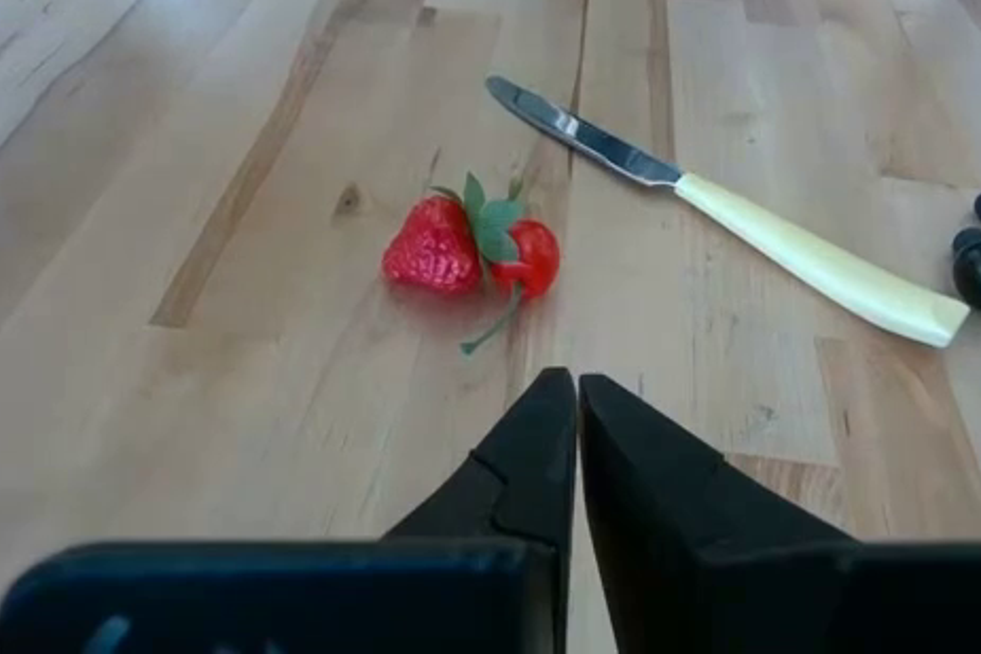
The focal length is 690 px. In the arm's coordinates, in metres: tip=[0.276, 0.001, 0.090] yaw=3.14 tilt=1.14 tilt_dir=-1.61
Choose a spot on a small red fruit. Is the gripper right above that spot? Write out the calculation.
Small red fruit: at (528, 259)
Where the gripper would land: (529, 606)
Offset right in the image ≈ -0.001 m
Offset up in the image ≈ 0.101 m
Image right, in the arm's axes = (cos(yaw), sin(yaw)) = (cos(3.14), sin(3.14)) = (-1.000, 0.002)
Image up, in the arm's axes = (-sin(yaw), cos(yaw)) = (-0.002, -1.000)
Move = offset right × image right + offset up × image up = -0.001 × (-1.000, 0.002) + 0.101 × (-0.002, -1.000) = (0.001, -0.101) m
Goal = tip + move = (0.276, 0.001) + (0.001, -0.101) = (0.277, -0.100) m
Length of the move = √(0.001² + (-0.101)²) = 0.101 m
Lined up (within 0.02 m)? 0.101 ≥ 0.02, so no
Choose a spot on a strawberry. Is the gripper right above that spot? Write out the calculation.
Strawberry: at (435, 250)
Where the gripper would land: (529, 606)
Offset right in the image ≈ -0.031 m
Offset up in the image ≈ 0.100 m
Image right, in the arm's axes = (cos(yaw), sin(yaw)) = (cos(3.14), sin(3.14)) = (-1.000, 0.002)
Image up, in the arm's axes = (-sin(yaw), cos(yaw)) = (-0.002, -1.000)
Move = offset right × image right + offset up × image up = -0.031 × (-1.000, 0.002) + 0.100 × (-0.002, -1.000) = (0.031, -0.100) m
Goal = tip + move = (0.276, 0.001) + (0.031, -0.100) = (0.307, -0.099) m
Length of the move = √(0.031² + (-0.100)²) = 0.105 m
Lined up (within 0.02 m)? 0.105 ≥ 0.02, so no
